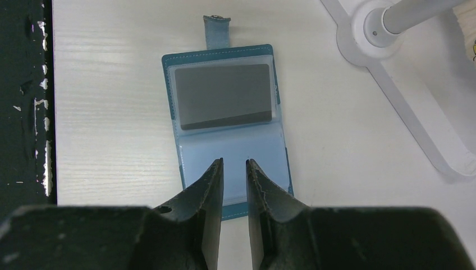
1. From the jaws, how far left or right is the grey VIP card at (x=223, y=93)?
Probably 1.0 cm left.
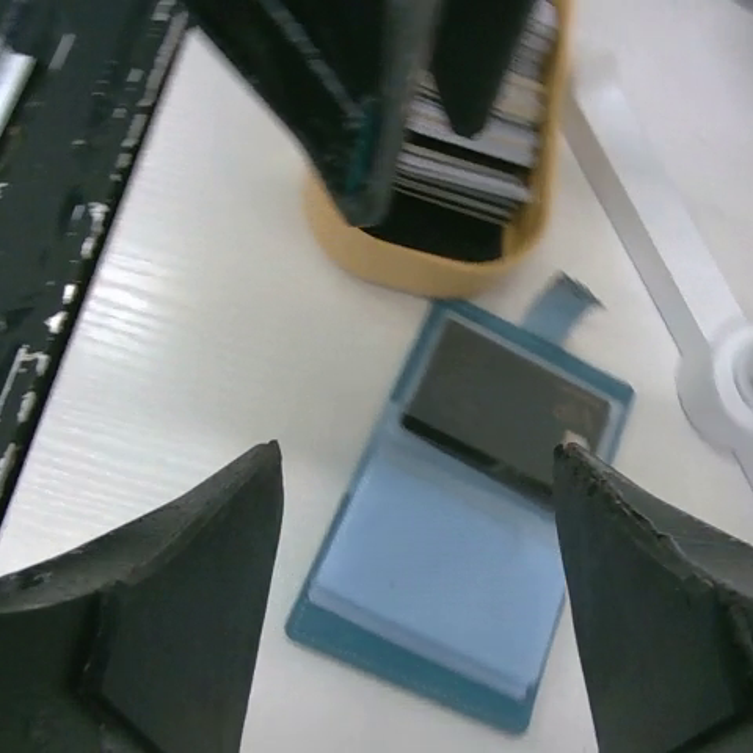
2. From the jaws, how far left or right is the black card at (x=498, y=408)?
Probably 3.4 cm right.
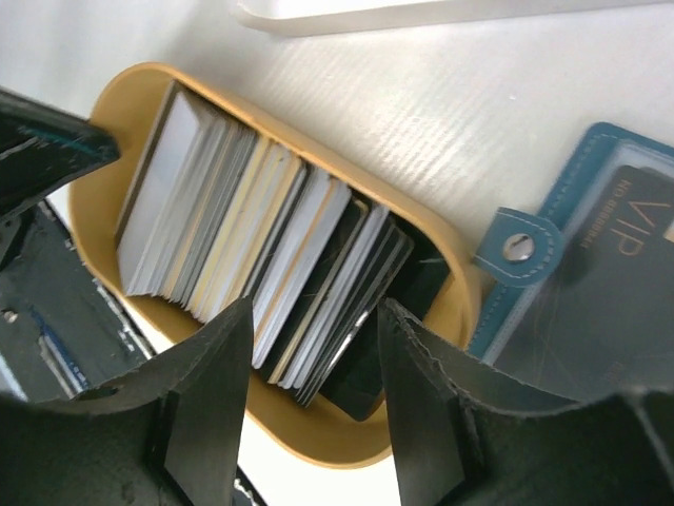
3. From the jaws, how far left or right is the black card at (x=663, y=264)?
Probably 11.2 cm right.
